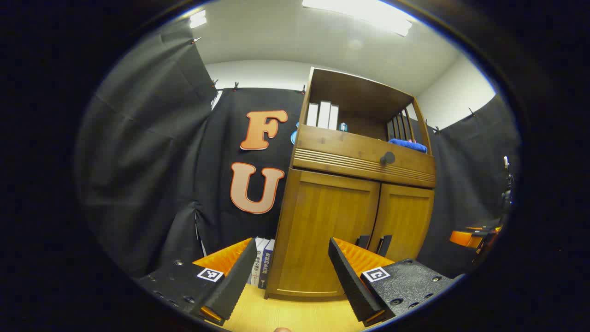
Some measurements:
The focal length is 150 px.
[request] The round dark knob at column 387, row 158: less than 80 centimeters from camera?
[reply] yes
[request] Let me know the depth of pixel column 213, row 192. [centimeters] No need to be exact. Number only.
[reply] 80
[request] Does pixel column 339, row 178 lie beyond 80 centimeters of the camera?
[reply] no
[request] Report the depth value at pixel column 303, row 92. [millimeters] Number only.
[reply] 948
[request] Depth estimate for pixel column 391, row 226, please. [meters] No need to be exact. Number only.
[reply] 0.36
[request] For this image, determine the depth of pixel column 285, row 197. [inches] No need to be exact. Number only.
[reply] 15
